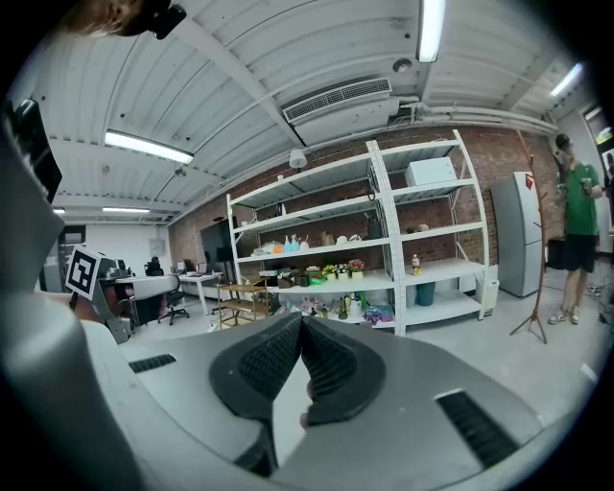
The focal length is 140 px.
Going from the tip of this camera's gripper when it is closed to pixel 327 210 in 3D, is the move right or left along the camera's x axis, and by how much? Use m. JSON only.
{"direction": "right", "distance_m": 0.265}

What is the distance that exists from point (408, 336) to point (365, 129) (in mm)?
2649

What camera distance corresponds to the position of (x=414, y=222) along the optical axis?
1677 millimetres

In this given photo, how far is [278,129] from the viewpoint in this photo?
1.881 metres

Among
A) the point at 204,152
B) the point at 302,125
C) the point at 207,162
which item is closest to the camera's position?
the point at 302,125

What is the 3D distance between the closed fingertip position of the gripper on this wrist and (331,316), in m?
1.772

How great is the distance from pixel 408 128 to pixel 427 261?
193.9 centimetres

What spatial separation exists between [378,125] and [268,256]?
7.645 feet

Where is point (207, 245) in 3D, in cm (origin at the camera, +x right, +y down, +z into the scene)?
(-199.0, -4.3, 271.4)

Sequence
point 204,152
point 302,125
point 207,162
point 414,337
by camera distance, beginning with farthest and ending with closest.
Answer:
point 207,162 > point 204,152 > point 302,125 > point 414,337

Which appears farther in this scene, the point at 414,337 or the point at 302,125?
the point at 302,125

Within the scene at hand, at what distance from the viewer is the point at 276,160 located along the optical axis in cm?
221.7

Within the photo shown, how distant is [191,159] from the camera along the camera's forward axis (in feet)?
5.246

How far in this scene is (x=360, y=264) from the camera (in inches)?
63.00

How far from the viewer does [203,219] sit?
3327 mm

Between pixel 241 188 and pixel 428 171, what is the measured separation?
118.45 inches

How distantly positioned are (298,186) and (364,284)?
4.811ft

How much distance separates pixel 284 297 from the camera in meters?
2.180

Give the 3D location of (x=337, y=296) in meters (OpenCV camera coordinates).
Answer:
(0.497, 0.743, 2.091)

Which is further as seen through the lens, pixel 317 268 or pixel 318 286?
pixel 317 268

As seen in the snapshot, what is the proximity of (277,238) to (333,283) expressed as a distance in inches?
50.21

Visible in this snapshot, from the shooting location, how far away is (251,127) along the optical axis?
171.6 cm

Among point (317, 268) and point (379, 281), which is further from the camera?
point (317, 268)

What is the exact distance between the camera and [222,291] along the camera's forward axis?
2990 millimetres

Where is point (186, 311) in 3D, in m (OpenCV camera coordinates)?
(-2.697, 1.477, 2.675)

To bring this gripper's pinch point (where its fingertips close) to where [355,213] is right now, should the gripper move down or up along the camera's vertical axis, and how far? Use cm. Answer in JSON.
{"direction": "up", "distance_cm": 52.5}

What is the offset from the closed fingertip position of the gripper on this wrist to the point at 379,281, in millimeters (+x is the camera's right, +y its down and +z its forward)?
(776, 297, 1265)
